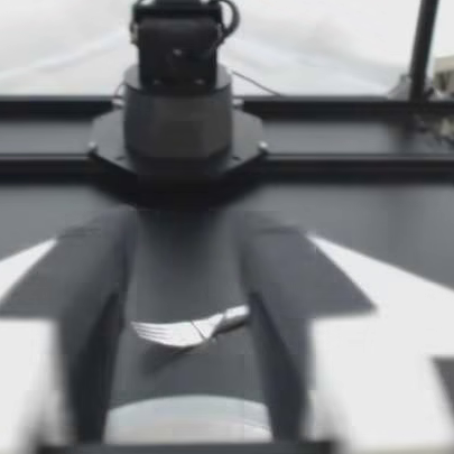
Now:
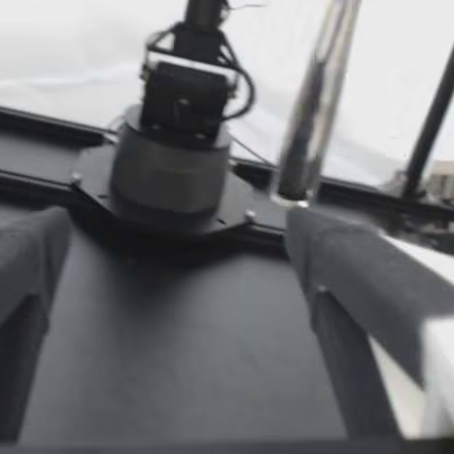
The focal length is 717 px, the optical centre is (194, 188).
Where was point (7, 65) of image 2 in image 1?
[9, 55]
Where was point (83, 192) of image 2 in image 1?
[101, 158]
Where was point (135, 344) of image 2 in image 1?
[175, 286]
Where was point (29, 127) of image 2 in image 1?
[41, 108]
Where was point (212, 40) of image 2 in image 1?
out of view
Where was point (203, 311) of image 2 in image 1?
[234, 243]
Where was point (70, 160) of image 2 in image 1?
[84, 131]
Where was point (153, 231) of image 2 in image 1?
[174, 181]
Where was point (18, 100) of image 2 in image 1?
[26, 86]
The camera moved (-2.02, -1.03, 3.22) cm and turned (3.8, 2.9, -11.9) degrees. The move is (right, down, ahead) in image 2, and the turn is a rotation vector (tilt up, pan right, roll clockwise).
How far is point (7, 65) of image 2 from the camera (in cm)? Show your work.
In image 1: (9, 55)
Lens distortion: small
Without the rotation = (9, 55) rotated by (-3.8, -2.9, 11.9) degrees = (-1, 63)
Disparity in x = -1 - 7 = -8 px, too small to triangulate
Estimated depth ≈ 109.8 cm
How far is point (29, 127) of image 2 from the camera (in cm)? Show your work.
In image 1: (41, 108)
Lens distortion: small
Without the rotation = (41, 108) rotated by (-3.8, -2.9, 11.9) degrees = (19, 121)
Disparity in x = 19 - 29 = -10 px
Pixels from centre = 19 - 194 = -175 px
Depth = (focal length · move right - pixels from centre · move ahead) / disparity = (717 · (-2.02) - (-175) · 3.22) / (-10) = (-1448.34 - (-563.5)) / (-10) = -884.84 / (-10) = 88.5 cm
